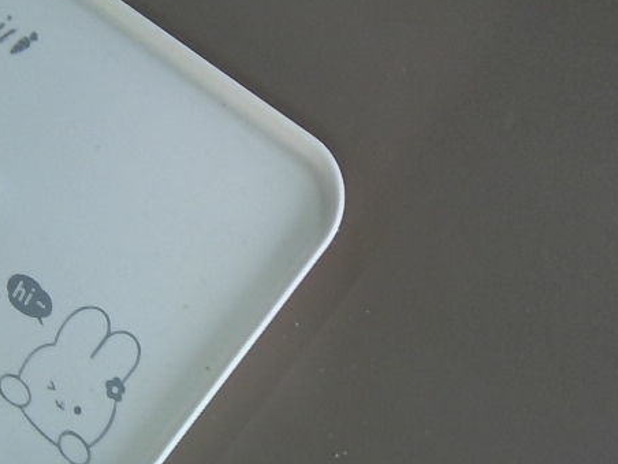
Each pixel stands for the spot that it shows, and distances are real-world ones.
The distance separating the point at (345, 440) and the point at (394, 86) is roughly 159 mm.
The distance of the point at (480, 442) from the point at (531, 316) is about 56 mm.
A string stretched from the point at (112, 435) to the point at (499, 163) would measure 211 mm.
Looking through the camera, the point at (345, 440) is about 267 mm away.
